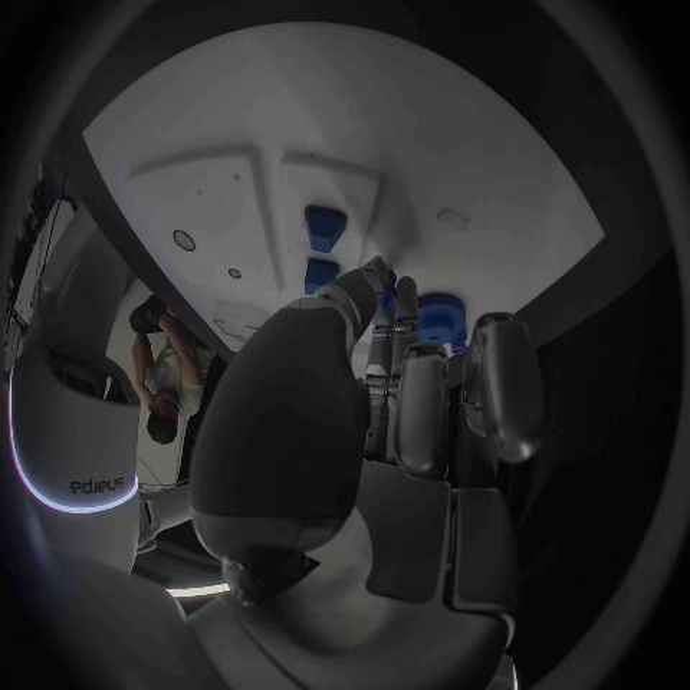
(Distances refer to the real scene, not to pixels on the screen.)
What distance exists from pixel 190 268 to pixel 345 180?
0.545 feet

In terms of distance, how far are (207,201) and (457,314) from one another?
201 millimetres

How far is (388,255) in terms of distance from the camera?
5.14 inches

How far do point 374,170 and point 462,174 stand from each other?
0.046 metres

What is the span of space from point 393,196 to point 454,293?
0.299ft

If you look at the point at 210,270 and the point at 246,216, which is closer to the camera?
the point at 246,216

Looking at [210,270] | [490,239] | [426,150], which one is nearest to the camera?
[426,150]

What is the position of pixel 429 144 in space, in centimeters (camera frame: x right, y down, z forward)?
(3.8, -7.5, 6.8)

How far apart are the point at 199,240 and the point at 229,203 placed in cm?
5.0

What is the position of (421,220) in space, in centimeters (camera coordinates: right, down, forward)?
(4.4, -6.0, 10.4)

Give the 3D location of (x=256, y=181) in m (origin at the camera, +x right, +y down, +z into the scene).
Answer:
(-0.051, -0.073, 0.088)

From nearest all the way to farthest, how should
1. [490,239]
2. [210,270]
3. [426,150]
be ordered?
[426,150], [490,239], [210,270]

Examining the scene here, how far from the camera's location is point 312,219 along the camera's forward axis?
0.313 ft

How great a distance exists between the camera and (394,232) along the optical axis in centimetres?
11.4

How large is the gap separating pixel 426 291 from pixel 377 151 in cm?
10.1

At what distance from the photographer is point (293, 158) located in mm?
79

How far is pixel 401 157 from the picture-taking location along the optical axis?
0.251 feet

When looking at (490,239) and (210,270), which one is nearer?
(490,239)

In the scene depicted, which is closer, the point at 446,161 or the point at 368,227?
the point at 446,161

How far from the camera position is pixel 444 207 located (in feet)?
0.305

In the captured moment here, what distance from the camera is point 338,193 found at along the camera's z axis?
89mm

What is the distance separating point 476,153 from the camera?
6.4 centimetres

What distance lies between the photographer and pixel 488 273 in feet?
0.402
